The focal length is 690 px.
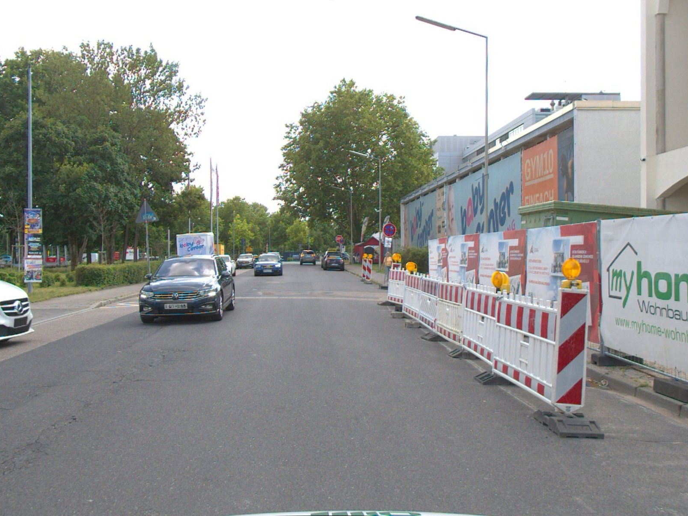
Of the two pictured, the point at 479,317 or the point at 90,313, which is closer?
the point at 479,317

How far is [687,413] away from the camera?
752cm

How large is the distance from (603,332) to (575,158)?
2076cm

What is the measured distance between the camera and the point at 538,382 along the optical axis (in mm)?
8502

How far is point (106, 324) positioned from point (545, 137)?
24531 mm

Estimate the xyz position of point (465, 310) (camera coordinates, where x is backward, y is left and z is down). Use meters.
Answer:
(-11.07, -1.93, 0.79)

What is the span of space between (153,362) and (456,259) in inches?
451

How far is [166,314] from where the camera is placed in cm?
1536

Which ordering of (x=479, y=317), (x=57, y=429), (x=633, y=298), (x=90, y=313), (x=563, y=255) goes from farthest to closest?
(x=90, y=313)
(x=563, y=255)
(x=479, y=317)
(x=633, y=298)
(x=57, y=429)

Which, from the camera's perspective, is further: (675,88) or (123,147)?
(123,147)

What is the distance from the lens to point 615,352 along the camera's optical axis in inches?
392

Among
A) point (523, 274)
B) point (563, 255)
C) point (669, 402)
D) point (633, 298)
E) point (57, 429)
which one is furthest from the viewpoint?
point (523, 274)

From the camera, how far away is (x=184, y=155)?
6224cm

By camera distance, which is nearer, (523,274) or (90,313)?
(523,274)

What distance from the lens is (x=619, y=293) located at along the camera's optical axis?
957cm

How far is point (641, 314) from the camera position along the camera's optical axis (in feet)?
29.4

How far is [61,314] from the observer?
19.9 m

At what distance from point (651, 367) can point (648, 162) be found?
49.5ft

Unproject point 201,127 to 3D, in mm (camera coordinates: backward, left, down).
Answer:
(-61979, 12778, -11159)

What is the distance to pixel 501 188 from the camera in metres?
40.0

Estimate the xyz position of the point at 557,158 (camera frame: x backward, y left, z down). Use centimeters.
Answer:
(-3151, -963, -428)

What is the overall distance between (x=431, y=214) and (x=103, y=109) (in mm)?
28805

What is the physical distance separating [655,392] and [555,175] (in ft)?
81.2
